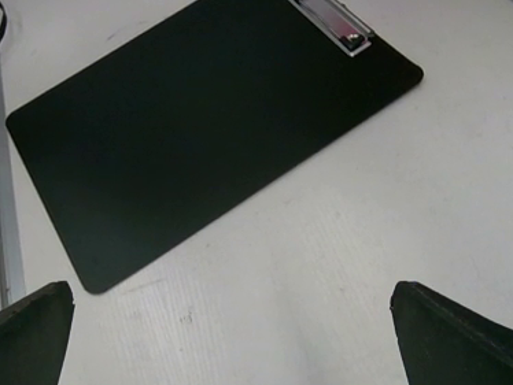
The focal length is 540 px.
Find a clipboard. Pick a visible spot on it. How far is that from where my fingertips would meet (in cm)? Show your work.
Where the fingertips would meet: pixel (230, 297), depth ≈ 14.9 cm
Clipboard: pixel (162, 136), depth ≈ 44.7 cm
Ahead = object depth − fingertip depth = 44.7 − 14.9 = 29.8 cm
Right of the fingertips ≈ -6.0 cm
Down from the fingertips ≈ -8.6 cm
Distance = √(ahead² + right² + down²) = √(29.8² + (-6.0)² + (-8.6)²) = 31.6 cm
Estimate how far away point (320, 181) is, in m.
0.398
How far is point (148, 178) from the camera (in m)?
0.429
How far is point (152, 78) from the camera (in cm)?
48.0
